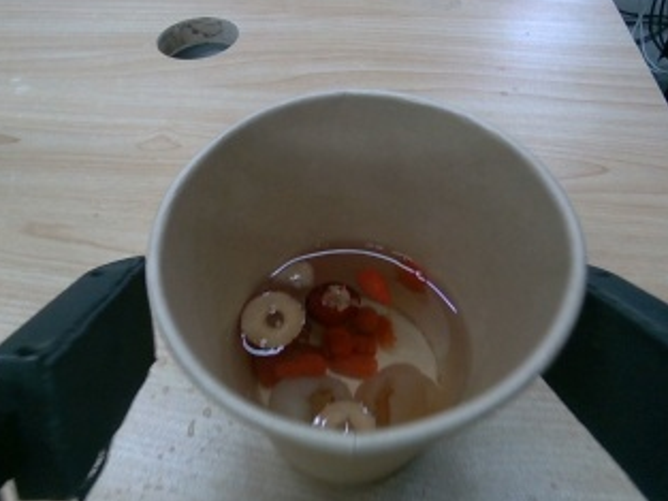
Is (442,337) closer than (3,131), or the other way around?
(442,337)

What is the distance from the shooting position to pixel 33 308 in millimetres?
161

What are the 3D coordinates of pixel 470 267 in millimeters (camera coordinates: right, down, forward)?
(30, 4, 106)

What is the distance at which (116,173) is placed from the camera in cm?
20.4

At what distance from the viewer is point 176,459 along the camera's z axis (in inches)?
5.19

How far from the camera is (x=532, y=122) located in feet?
0.739

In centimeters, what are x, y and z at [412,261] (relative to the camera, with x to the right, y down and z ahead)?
(2.1, 0.3, 12.8)

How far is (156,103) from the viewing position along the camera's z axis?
0.774 ft

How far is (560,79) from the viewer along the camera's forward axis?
0.808ft

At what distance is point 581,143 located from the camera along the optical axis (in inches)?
8.51

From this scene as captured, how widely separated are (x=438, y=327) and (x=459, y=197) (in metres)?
0.038

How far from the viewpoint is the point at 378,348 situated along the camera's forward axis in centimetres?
13.0

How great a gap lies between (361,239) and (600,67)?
20.2 centimetres

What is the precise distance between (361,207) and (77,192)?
0.464 ft

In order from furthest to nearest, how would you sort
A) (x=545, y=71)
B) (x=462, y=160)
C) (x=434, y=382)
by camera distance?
(x=545, y=71), (x=434, y=382), (x=462, y=160)

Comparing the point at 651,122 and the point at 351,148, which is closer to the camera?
the point at 351,148

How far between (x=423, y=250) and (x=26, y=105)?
0.233 meters

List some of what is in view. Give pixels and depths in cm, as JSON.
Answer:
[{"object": "paper cup", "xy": [361, 197], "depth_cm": 12.0}]
